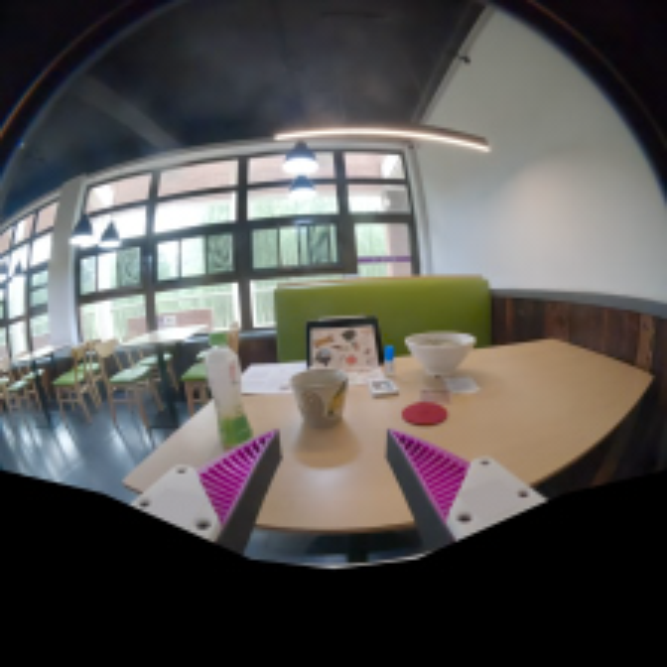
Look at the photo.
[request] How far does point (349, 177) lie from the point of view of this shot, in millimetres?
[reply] 3140
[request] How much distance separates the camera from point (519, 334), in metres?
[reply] 1.151
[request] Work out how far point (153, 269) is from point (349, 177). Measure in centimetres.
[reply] 296.9
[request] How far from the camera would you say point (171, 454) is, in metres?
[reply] 0.334
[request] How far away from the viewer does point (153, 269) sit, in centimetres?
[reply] 281.0
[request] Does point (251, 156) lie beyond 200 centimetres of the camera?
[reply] Yes.
